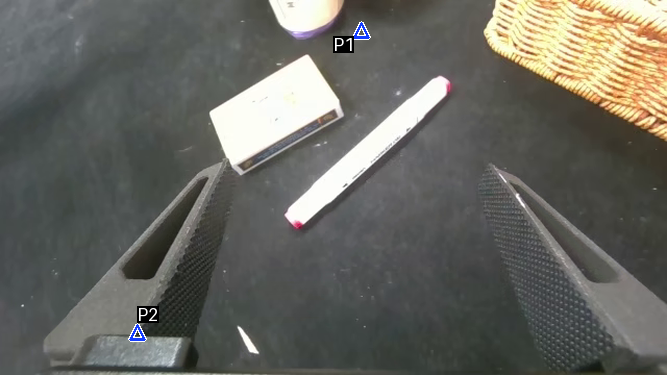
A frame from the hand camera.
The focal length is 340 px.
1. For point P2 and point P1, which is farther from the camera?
point P1
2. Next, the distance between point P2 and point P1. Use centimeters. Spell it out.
twenty-nine centimetres
